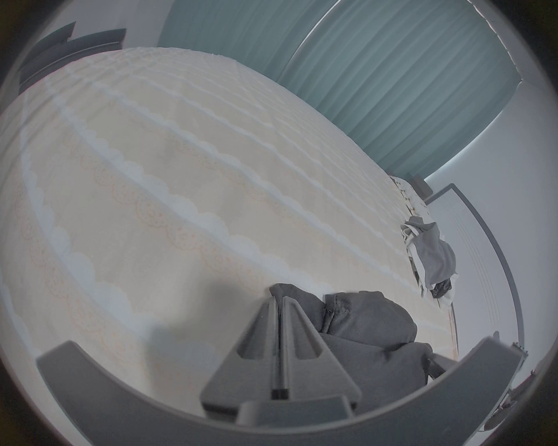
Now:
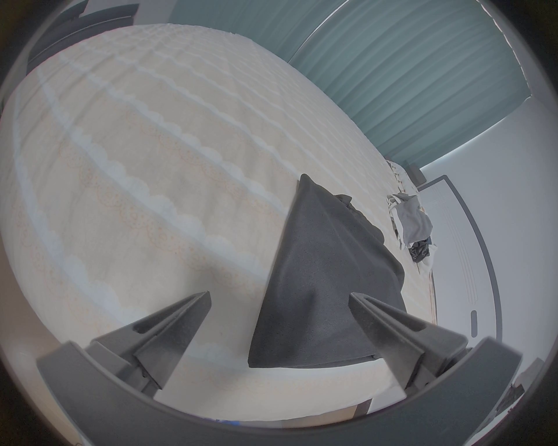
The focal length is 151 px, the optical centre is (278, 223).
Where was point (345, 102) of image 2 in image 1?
[340, 118]
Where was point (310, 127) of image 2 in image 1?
[296, 154]
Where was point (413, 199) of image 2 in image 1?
[434, 229]
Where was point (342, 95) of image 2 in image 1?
[337, 110]
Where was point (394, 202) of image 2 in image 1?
[410, 234]
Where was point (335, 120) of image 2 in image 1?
[331, 138]
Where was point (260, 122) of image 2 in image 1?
[197, 163]
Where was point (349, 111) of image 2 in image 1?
[344, 127]
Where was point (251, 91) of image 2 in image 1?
[203, 112]
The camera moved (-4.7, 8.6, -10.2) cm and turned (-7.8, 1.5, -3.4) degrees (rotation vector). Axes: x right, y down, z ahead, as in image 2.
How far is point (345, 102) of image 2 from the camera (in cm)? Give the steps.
In image 1: (340, 118)
Lens distortion: too large to triangulate
Estimated depth ≈ 109.2 cm
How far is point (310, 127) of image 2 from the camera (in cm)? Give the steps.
In image 1: (296, 154)
Lens distortion: too large to triangulate
Estimated depth ≈ 33.0 cm
